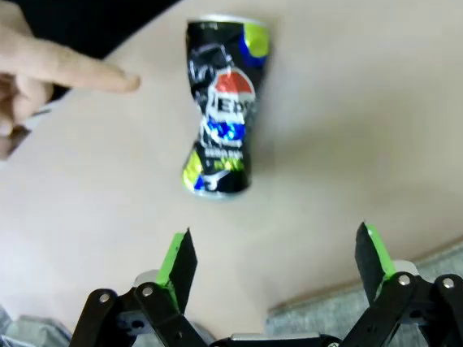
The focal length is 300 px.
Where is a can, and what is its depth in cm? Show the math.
Location: (223, 107)
Edges: (225, 196), (228, 17)
Span in the image = √((228 - 225)² + (196 - 17)²) = 179 px
Real span ≈ 10.5 cm
Depth = focal length · real span / span in the image = 300 · 10.5 / 179 = 17.6 cm
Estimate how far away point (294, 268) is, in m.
0.245
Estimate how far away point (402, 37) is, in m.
0.174
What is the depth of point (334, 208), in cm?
22.1
